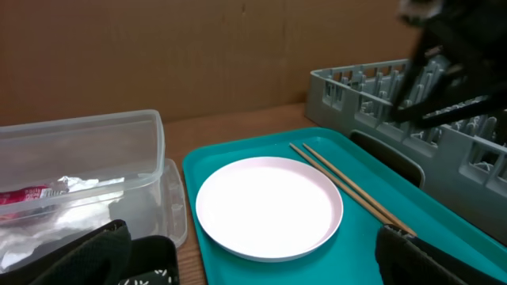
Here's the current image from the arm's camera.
- 3D dist the thin wooden chopstick located at (368, 198) to the plate located at (270, 203): 5.4in
- viewer distance to the plate: 13.8in
- the plate physical width: 7.1in
- distance from camera to the thin wooden chopstick located at (368, 198): 13.9in
